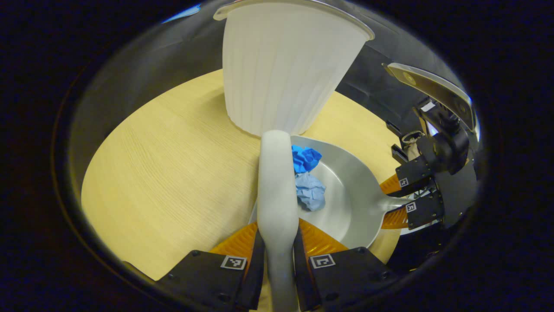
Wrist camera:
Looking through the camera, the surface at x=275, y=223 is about 10.5 cm away.
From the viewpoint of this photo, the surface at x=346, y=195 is 21.5 cm away.
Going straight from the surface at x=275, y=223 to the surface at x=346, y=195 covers 16.7 cm.
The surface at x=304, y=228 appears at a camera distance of 11.6 cm.
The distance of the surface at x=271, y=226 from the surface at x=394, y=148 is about 53.1 cm.
